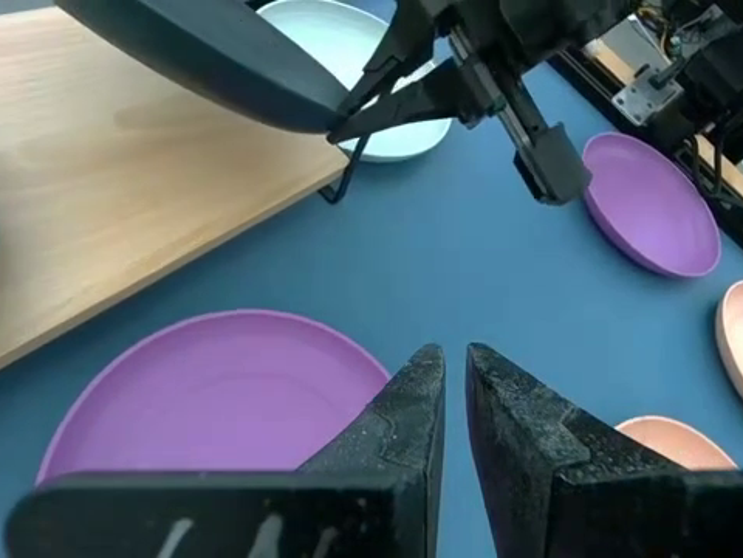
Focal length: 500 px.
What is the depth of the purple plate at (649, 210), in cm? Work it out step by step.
True size ≈ 19.0 cm
Edge pixels: (587, 147), (710, 270)
Apparent size = √((710 − 587)² + (270 − 147)²) = 174 px
Distance from the camera = focal length × true size / apparent size = 500 × 19.0 / 174 = 54.6 cm
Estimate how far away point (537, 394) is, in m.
0.079
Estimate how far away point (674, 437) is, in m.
0.401
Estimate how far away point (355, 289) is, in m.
0.366
